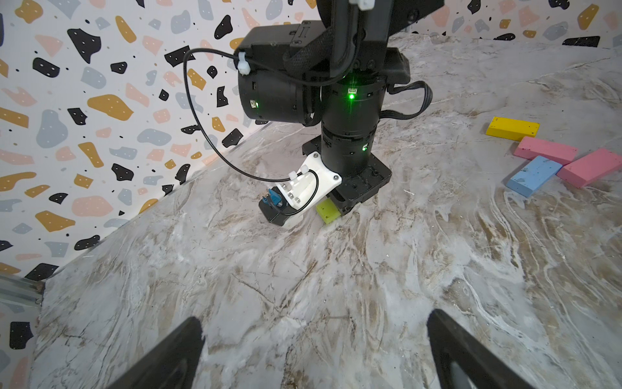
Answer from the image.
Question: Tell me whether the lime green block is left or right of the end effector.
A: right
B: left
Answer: A

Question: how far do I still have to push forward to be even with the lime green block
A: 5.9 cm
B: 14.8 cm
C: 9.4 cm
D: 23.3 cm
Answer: D

